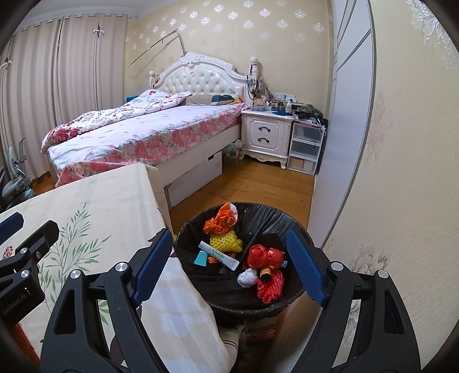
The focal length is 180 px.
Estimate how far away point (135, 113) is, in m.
1.393
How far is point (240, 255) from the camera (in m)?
0.372
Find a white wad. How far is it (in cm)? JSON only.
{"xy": [247, 277], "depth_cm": 33.1}
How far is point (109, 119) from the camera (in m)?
1.188
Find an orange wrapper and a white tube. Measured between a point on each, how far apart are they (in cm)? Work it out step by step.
Orange wrapper: pixel (221, 221), depth ≈ 37.9 cm
White tube: pixel (219, 255), depth ≈ 35.9 cm
Difference in the image plane ≈ 7.3 cm
Depth difference = 37.9 − 35.9 = 2.0 cm
Straight-line distance = √(difference in the image plane² + depth difference²) = √(7.3² + 2.0²) = 7.6 cm
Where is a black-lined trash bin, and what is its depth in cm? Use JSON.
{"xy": [258, 218], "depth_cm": 41.1}
